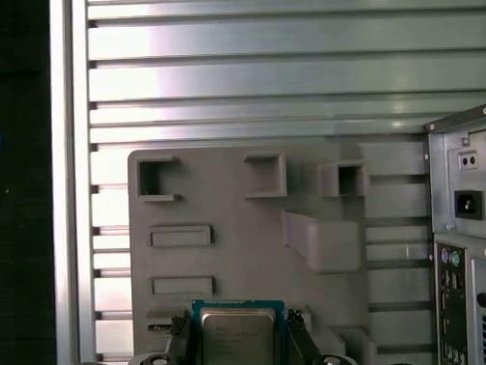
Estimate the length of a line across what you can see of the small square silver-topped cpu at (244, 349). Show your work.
Actual size ~ 2.8 cm
Edges: (202, 349), (274, 349)
Size in the image = 274 - 202 = 72 px
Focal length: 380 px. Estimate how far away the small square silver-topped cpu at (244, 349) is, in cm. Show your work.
Distance from the camera = focal length * actual size / size in the image = 380 * 2.8 / 72 = 14.8 cm
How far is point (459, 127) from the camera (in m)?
0.32
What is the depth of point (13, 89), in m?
1.22
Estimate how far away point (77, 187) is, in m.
0.36
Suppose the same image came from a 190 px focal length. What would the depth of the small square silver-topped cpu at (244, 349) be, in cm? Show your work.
Distance from the camera = focal length * actual size / size in the image = 190 * 2.8 / 72 = 7.4 cm
